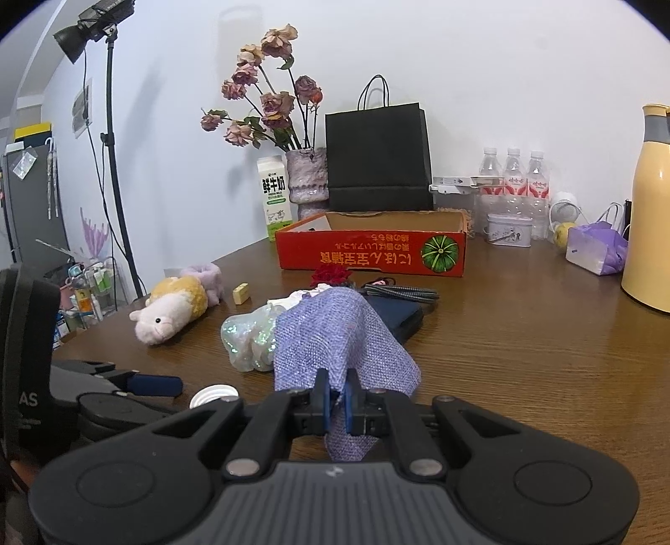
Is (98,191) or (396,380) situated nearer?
(396,380)

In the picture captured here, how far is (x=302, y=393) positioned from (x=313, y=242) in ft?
1.467

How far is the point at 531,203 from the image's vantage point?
0.624 meters

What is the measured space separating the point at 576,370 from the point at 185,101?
141.6 cm

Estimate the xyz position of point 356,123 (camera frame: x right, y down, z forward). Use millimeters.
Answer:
(50, -439, 677)

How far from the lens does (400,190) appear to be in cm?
69.8

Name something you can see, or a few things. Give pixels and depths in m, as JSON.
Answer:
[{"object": "purple pouch", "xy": [335, 335], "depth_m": 0.160}]

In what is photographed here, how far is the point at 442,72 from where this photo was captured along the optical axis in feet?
2.018

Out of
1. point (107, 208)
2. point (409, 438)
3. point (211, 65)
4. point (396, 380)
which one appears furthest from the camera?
point (107, 208)

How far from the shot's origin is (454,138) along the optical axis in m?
0.686

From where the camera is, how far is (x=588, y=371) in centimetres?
21.7

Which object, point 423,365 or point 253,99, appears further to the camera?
point 253,99

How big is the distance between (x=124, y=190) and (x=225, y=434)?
179.0 cm

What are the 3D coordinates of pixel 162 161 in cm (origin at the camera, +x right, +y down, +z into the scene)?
(-77.2, -62.6, 112.8)

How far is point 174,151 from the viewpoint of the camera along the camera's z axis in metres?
1.080

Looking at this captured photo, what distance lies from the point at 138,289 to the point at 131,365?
2.463 feet

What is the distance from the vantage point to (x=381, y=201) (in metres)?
0.730

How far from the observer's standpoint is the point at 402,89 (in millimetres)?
681
